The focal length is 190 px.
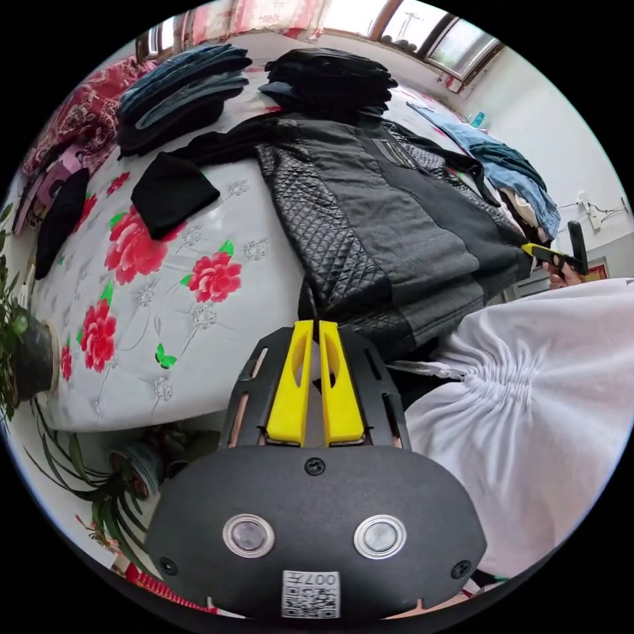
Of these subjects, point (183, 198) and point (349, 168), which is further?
point (349, 168)

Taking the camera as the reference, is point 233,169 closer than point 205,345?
No

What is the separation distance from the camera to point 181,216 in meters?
0.24

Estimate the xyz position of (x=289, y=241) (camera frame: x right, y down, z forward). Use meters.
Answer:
(-0.047, -0.128, 0.274)

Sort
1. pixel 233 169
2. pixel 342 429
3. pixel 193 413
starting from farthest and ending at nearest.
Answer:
pixel 233 169 → pixel 193 413 → pixel 342 429

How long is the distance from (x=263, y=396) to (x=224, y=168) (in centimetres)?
45.0

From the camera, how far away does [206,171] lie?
27.2cm

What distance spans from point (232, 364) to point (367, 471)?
0.24 metres

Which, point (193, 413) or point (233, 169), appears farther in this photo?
point (233, 169)

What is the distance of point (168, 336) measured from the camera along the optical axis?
0.22 m

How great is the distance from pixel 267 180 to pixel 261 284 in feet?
0.68

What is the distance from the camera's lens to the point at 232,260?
0.859ft

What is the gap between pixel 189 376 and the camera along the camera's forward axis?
22.2 cm

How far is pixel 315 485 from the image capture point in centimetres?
4.1

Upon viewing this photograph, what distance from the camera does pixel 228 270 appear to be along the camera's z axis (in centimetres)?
25.8

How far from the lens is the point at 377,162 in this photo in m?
0.31

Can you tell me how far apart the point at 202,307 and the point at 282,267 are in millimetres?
136

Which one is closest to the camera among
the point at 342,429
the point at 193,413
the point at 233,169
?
the point at 342,429

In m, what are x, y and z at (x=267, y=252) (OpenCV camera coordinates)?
(-0.082, -0.110, 0.273)

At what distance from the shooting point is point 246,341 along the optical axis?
0.24 metres

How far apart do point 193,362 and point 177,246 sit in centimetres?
20.0

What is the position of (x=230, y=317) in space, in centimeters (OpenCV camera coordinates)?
(-12.6, -0.8, 24.5)

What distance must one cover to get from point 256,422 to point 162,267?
0.33 metres
